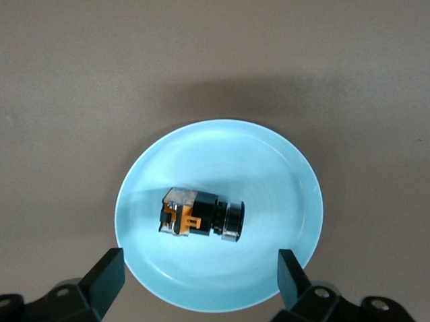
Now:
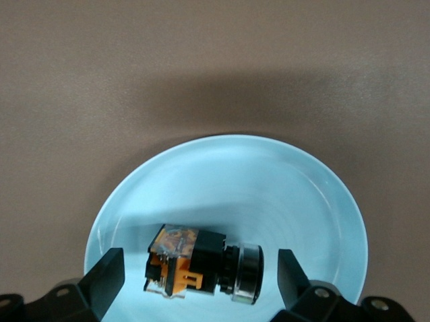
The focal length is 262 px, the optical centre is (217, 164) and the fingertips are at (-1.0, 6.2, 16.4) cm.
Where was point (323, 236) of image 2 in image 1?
[291, 199]
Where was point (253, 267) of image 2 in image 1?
[237, 214]
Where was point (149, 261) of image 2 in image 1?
[163, 209]
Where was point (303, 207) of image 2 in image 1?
[276, 176]
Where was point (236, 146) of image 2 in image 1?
[225, 128]
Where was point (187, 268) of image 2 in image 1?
[189, 214]
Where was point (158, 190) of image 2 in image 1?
[167, 162]
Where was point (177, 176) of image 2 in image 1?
[181, 151]
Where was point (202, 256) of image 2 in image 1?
[200, 206]
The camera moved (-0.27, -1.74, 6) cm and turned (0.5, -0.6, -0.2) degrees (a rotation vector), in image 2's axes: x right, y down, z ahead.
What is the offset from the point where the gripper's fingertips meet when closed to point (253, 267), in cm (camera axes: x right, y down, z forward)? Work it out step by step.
Same point in image 1: (237, 214)
Lens distortion: small
Without the rotation = (237, 214) rotated by (-0.5, 0.6, 0.2) degrees = (240, 216)
Disparity in y = 216 - 267 = -51 px
Pixels from centre = 216 - 164 = 52 px
Depth = (focal length × move down - pixels from centre × move ahead) / disparity = (262 × (-1.74) - 52 × 6) / (-51) = (-455.88 - 312) / (-51) = -767.88 / (-51) = 15.1 cm
Right of the camera = (x - centre x) × depth / focal length = (253 - 217) × 15.1 / 262 = 2.1 cm
Down from the camera = (y - centre y) × depth / focal length = (267 - 164) × 15.1 / 262 = 5.9 cm
From the fingertips = (right, down, depth) - fingertips = (2.1, 5.9, 15.1) - (-1.0, 6.2, 16.4) = (3.1, -0.3, -1.3) cm
Would closing now pinch that exact spot? maybe
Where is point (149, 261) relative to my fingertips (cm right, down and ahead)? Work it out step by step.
Same point in image 1: (163, 209)
Lens distortion: small
Without the rotation = (163, 209) rotated by (-0.5, 0.6, 0.2) degrees = (166, 211)
Disparity in y = 211 - 261 = -50 px
Pixels from centre = 211 - 164 = 47 px
Depth = (focal length × move down - pixels from centre × move ahead) / disparity = (262 × (-1.74) - 47 × 6) / (-50) = (-455.88 - 282) / (-50) = -737.88 / (-50) = 14.8 cm
Right of the camera = (x - centre x) × depth / focal length = (149 - 217) × 14.8 / 262 = -3.8 cm
Down from the camera = (y - centre y) × depth / focal length = (261 - 164) × 14.8 / 262 = 5.5 cm
From the fingertips = (right, down, depth) - fingertips = (-3.8, 5.5, 14.8) - (-1.0, 6.2, 16.4) = (-2.8, -0.7, -1.6) cm
Would closing now pinch that exact spot? maybe
